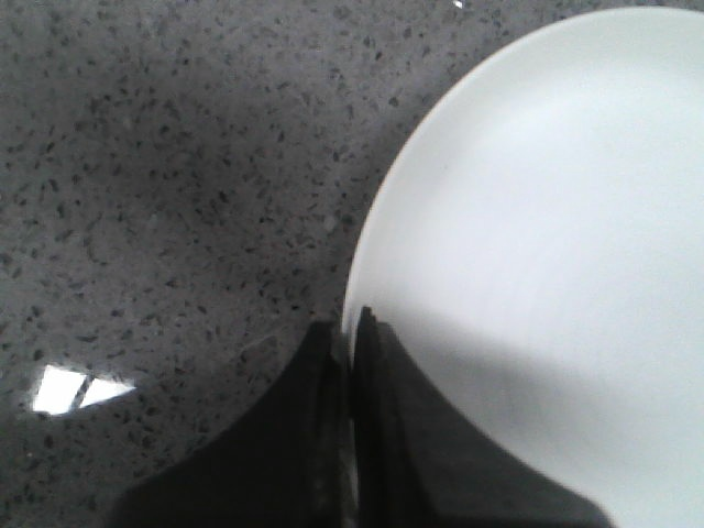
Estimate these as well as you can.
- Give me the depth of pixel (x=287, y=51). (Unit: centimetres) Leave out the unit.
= 14.3
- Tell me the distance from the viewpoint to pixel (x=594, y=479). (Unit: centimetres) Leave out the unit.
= 14.6
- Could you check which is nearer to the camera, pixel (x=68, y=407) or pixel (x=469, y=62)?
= pixel (x=68, y=407)
